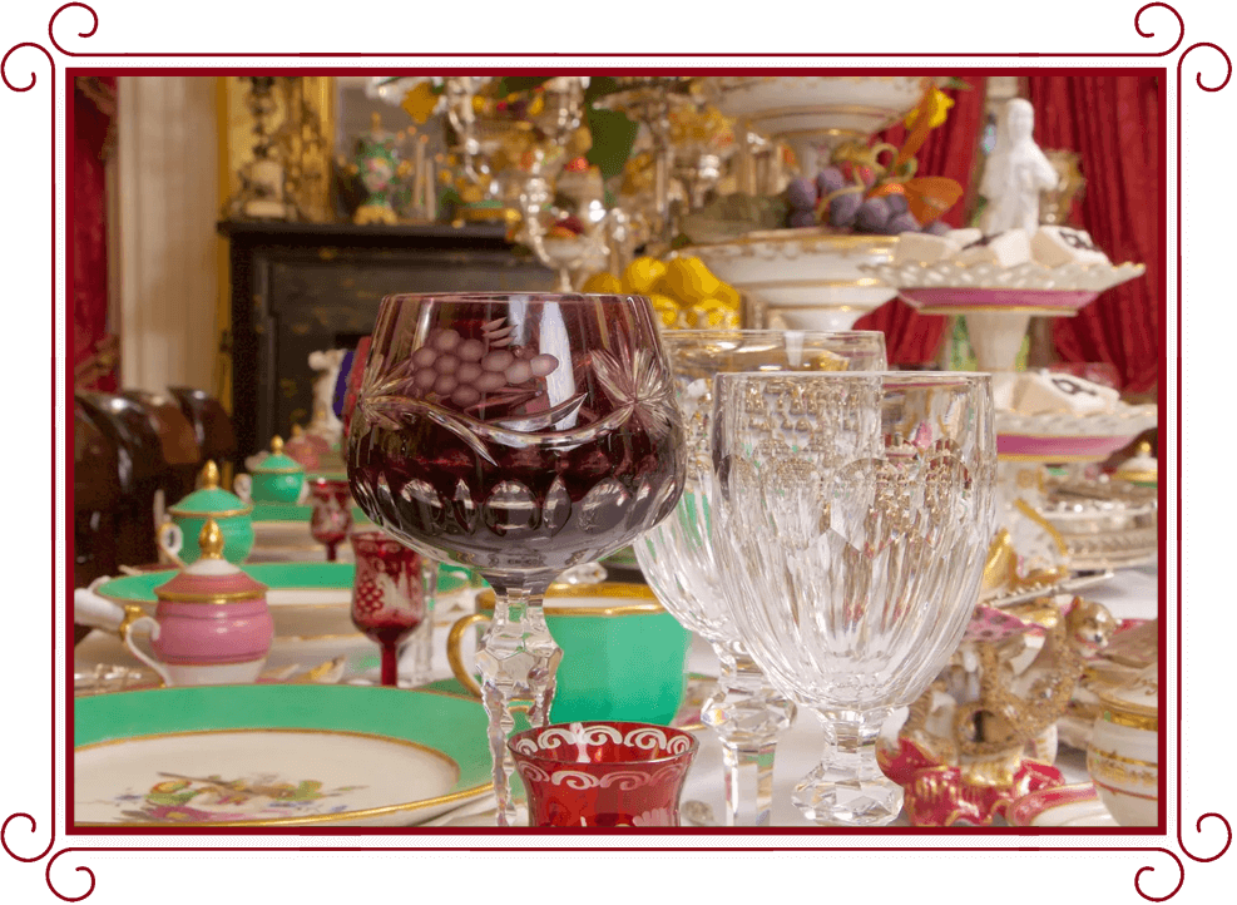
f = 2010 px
Measured end to end, the green porcelain cup located at (x=600, y=652) is approximately 106 mm.
